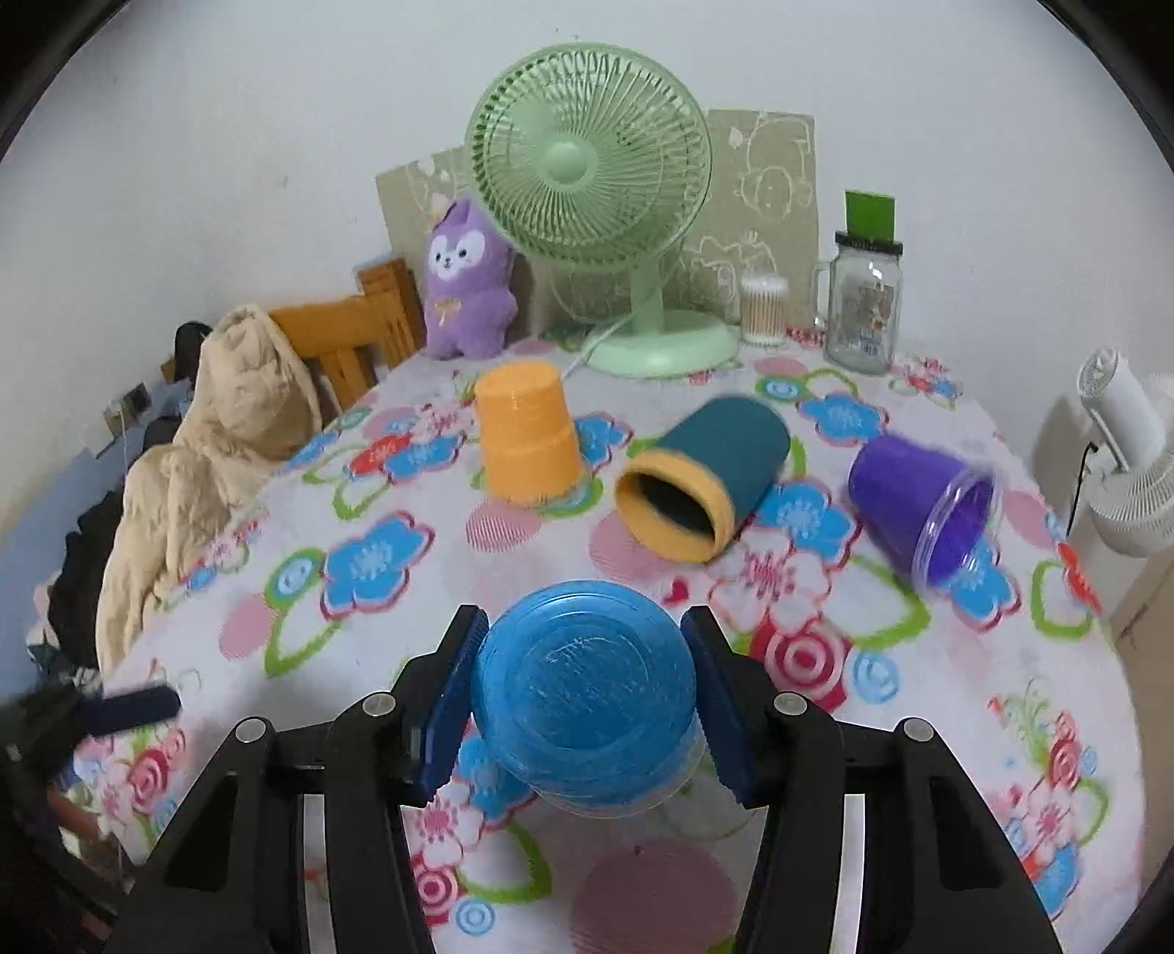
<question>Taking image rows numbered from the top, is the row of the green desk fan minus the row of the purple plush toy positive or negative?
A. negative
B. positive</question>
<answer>A.</answer>
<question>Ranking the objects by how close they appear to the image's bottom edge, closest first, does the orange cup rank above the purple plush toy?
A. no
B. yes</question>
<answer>B.</answer>
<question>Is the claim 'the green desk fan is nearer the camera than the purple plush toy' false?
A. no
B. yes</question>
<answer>A.</answer>
